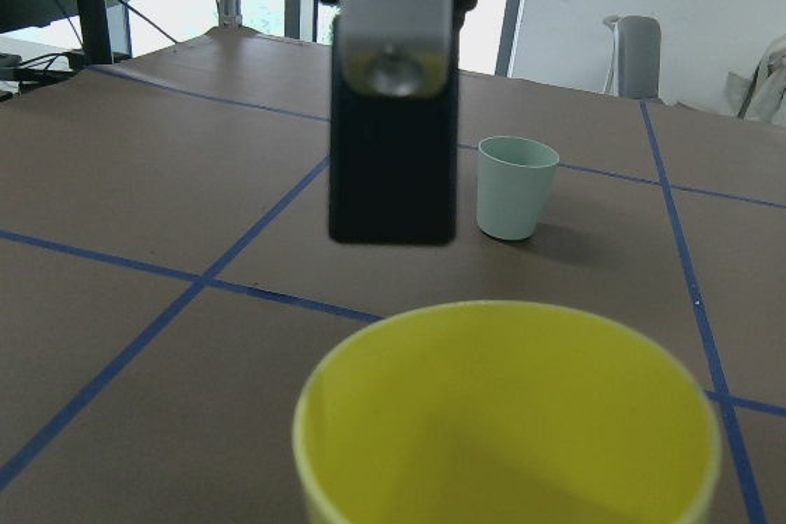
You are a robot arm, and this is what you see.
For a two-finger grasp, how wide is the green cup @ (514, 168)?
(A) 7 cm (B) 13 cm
(A)
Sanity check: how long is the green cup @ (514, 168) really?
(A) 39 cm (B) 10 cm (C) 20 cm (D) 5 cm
(B)
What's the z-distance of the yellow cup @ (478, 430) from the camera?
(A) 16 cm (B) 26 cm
(A)
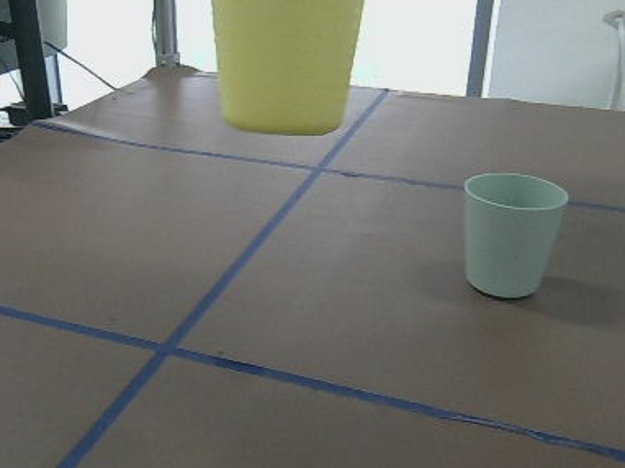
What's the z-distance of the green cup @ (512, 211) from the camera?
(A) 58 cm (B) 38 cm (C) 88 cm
(A)
